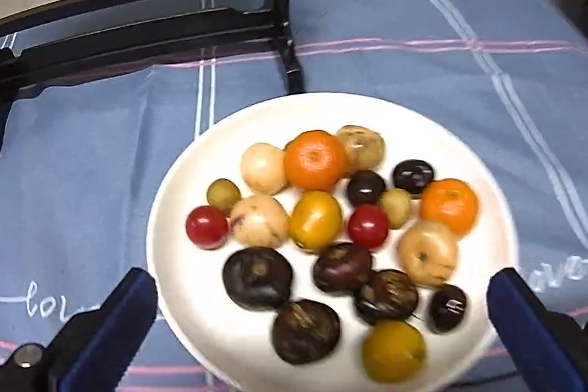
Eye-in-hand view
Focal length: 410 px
Which is further into the scene, the red fruit at pixel (207,225) or the black stand at pixel (4,74)?
=> The black stand, by depth.
How far does the orange at pixel (447,201) lie from the point of view of this shot? (Unit: millimetres)
=> Estimated at 275 millimetres.
To grasp the red fruit at pixel (207,225), what opening width is needed? (Unit: millimetres)
=> Around 31 millimetres across.
Estimate the distance that separates the white plate at pixel (226,336) and the black stand at pixel (4,74). (Unit: millimetres)
=> ~379 millimetres
